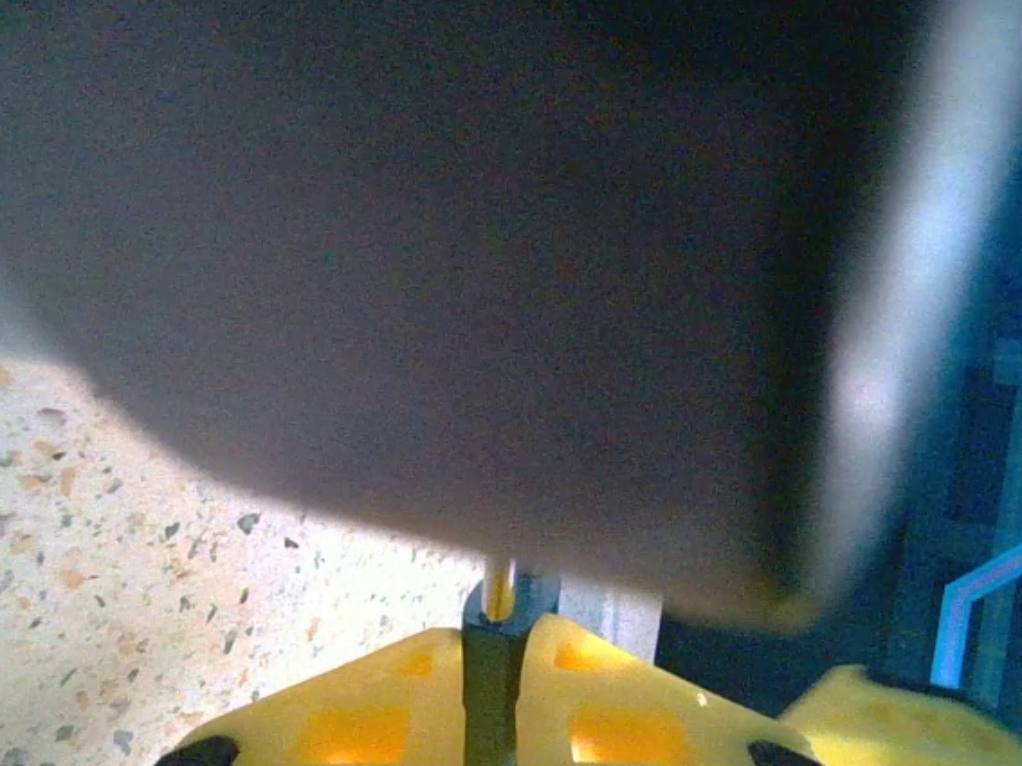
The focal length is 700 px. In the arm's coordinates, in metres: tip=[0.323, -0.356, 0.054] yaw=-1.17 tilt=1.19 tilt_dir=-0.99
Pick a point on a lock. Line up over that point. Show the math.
Lock: pixel (489, 651)
Where the gripper would land: (244, 596)
Offset right in the picture: about -0.009 m (measured parallel to the ground, though from here the point appears right of the landing spot)
Offset up in the picture: about 0.009 m (measured parallel to the ground, though from here the point appears below the landing spot)
Picture right, in the arm's axes = (cos(yaw), sin(yaw)) = (cos(-1.17), sin(-1.17)) = (0.390, -0.921)
Picture up, in the arm's axes = (-sin(yaw), cos(yaw)) = (0.921, 0.390)
Move = offset right * picture right + offset up * picture up = -0.009 * (0.390, -0.921) + 0.009 * (0.921, 0.390) = (0.005, 0.012) m
Goal = tip + move = (0.323, -0.356) + (0.005, 0.012) = (0.328, -0.344) m
Length of the move = sqrt(0.005^2 + 0.012^2) = 0.013 m
Lined up before the move (within 0.02 m)? 0.013 < 0.02, so yes
